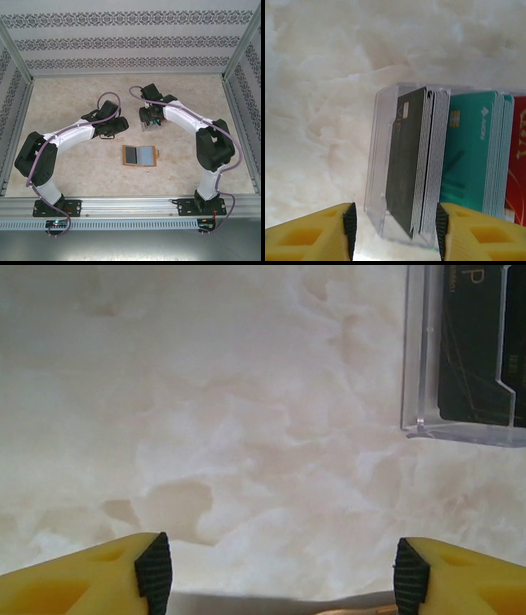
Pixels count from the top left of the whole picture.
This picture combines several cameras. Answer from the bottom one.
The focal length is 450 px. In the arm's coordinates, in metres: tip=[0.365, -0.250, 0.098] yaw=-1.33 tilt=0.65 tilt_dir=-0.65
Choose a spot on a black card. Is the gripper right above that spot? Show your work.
Black card: at (514, 317)
Going straight down, the gripper lands at: (169, 474)
Offset right in the image ≈ 0.135 m
Offset up in the image ≈ 0.062 m
Image right, in the arm's axes = (cos(yaw), sin(yaw)) = (cos(-1.33), sin(-1.33)) = (0.238, -0.971)
Image up, in the arm's axes = (-sin(yaw), cos(yaw)) = (0.971, 0.238)
Move = offset right × image right + offset up × image up = 0.135 × (0.238, -0.971) + 0.062 × (0.971, 0.238) = (0.092, -0.116) m
New position = tip + move = (0.365, -0.250) + (0.092, -0.116) = (0.457, -0.366) m
Distance to move = √(0.092² + (-0.116)²) = 0.148 m
Lined up (within 0.02 m)? 0.148 ≥ 0.02, so no
